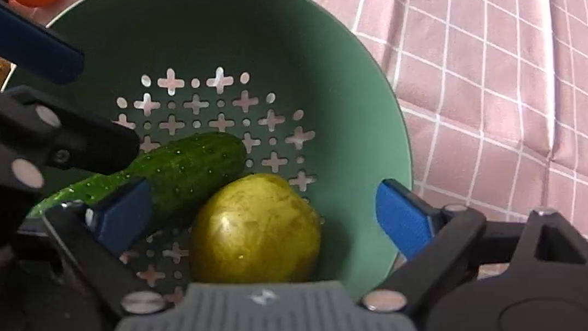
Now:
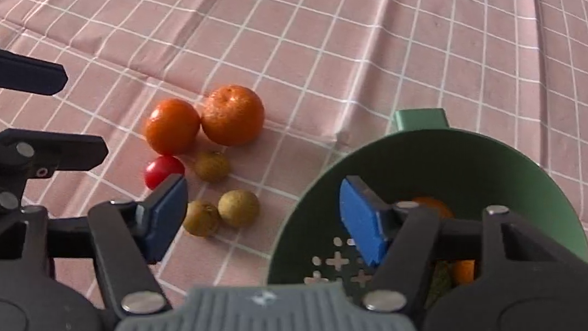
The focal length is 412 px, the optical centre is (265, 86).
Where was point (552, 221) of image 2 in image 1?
[361, 92]
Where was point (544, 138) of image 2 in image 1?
[399, 15]
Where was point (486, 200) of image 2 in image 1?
[284, 62]
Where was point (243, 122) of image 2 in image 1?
out of view
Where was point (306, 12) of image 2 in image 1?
out of view
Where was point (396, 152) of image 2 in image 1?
out of view
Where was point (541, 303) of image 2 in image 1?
on the gripper
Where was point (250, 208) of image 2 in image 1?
hidden
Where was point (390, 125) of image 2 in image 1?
out of view
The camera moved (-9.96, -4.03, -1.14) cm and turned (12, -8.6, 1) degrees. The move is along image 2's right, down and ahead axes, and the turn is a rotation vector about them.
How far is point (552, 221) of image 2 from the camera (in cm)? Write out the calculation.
Match in image 1: (361, 92)
Lens distortion: too large to triangulate
Estimated depth ≈ 19.8 cm
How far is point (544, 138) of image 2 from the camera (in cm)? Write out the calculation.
Match in image 1: (399, 15)
Lens distortion: too large to triangulate
Estimated depth ≈ 30.0 cm
